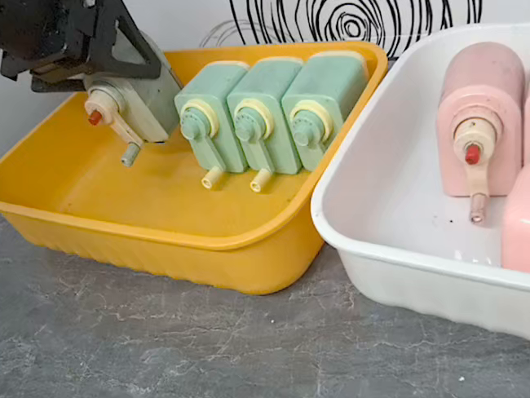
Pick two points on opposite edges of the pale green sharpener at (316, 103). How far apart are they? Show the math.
True size ≈ 8.6 cm
Endpoints: (294, 142), (348, 50)
Size in the image = √((348 − 294)² + (142 − 50)²) = 107 px
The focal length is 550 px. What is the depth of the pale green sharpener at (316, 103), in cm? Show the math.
Distance = focal length × true size ÷ size in the image = 550 × 8.6 ÷ 107 = 44.2 cm
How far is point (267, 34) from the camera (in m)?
0.712
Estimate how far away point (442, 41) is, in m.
0.449
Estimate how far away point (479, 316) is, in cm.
31.7
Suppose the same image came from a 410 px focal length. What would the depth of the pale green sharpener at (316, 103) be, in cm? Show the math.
Distance = focal length × true size ÷ size in the image = 410 × 8.6 ÷ 107 = 33.0 cm
